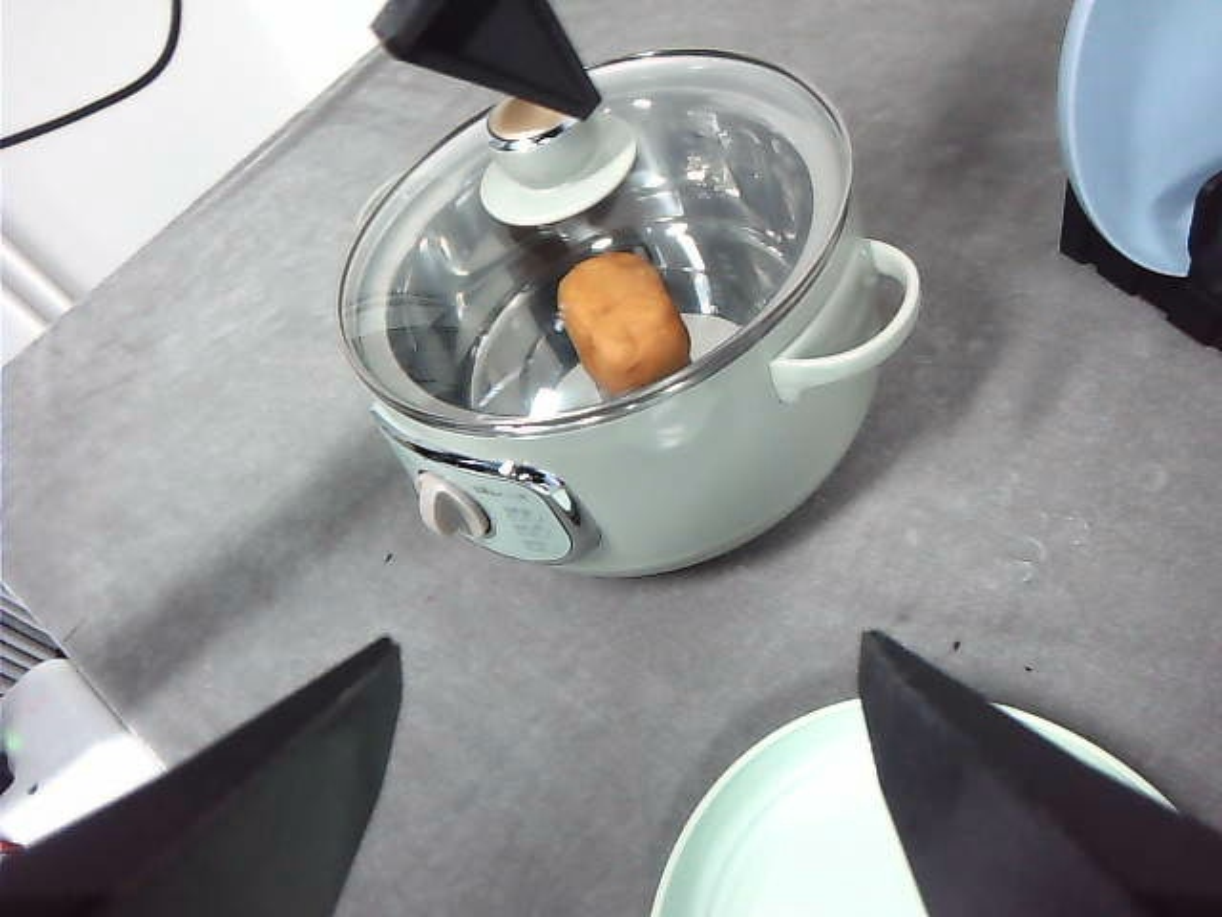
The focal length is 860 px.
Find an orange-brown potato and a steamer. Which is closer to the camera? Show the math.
Orange-brown potato: pixel (621, 319), depth ≈ 40.0 cm
Steamer: pixel (764, 430), depth ≈ 34.4 cm
Compare the depths: 34.4 < 40.0
Answer: steamer
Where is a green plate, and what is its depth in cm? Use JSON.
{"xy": [842, 841], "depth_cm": 32.7}
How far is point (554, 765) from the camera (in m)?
0.387
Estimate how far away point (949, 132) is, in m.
0.552
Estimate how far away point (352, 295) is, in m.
0.418
